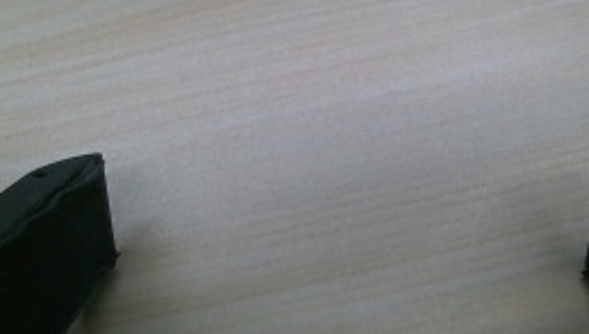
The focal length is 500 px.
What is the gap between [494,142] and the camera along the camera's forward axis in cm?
10.8

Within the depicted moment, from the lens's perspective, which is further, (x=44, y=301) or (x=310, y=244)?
(x=310, y=244)

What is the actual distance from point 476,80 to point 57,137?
96mm

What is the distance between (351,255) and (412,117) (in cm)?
3.5

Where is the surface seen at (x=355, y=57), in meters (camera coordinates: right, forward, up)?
(0.015, 0.117, 0.026)

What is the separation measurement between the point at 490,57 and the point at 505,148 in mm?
24

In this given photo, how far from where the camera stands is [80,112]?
0.111m

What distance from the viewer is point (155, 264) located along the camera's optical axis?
0.098 m

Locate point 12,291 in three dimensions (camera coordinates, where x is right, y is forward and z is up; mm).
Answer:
(-36, 64, -16)

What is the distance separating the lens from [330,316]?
0.309 ft

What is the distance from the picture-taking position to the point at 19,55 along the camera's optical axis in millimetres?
118

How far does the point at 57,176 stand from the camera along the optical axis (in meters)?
0.078

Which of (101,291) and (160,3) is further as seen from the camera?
(160,3)

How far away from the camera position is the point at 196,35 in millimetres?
120

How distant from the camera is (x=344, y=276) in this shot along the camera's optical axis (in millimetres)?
97

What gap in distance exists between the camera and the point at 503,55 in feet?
0.383

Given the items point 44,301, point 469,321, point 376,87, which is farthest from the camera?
point 376,87

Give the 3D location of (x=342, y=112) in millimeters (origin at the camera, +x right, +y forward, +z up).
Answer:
(11, 111, 12)

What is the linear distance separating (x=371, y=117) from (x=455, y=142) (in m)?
0.019

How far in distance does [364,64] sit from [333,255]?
0.046 metres

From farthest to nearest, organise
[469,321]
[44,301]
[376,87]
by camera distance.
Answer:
[376,87] → [469,321] → [44,301]

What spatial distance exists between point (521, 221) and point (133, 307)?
7.9cm

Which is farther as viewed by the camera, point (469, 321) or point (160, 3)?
point (160, 3)
